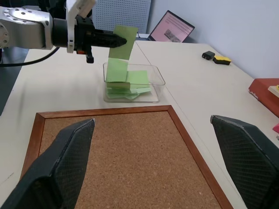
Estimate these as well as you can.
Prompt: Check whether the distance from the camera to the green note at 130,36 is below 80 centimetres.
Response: yep

